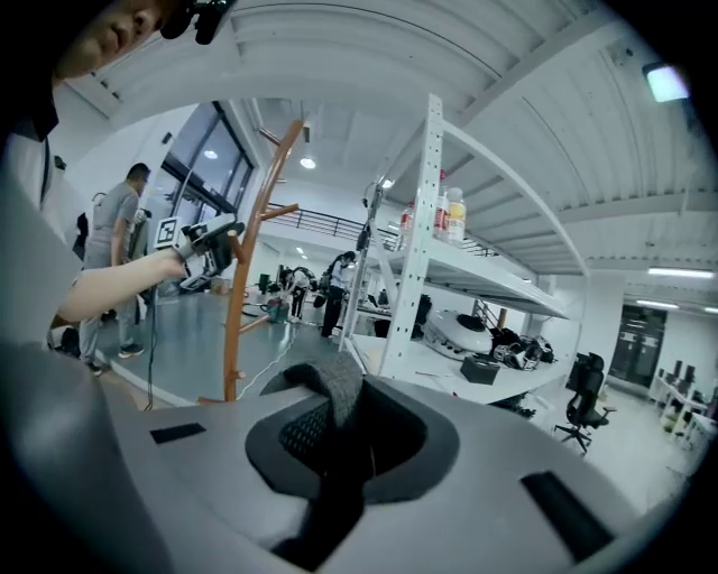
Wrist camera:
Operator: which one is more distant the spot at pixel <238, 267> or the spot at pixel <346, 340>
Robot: spot at pixel <346, 340>
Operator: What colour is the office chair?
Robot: Black
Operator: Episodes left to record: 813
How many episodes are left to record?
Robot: 813 episodes
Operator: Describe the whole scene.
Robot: A wide fisheye view shows a large, bright room with a white ribbed ceiling and several people standing around. A brown coat stand and a white metal shelf holding bottles and other items are near the middle, and a person on the left reaches an arm towards the stand. A grey surface with a dark opening fills the foreground, and a black office chair is on the right.
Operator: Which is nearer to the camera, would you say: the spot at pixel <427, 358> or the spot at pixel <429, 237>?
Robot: spot at pixel <429, 237>
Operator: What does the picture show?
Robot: A fisheye view of a bright indoor workspace with a wooden coat stand, a white metal shelf and several people.
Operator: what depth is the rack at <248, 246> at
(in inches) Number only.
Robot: 13.3
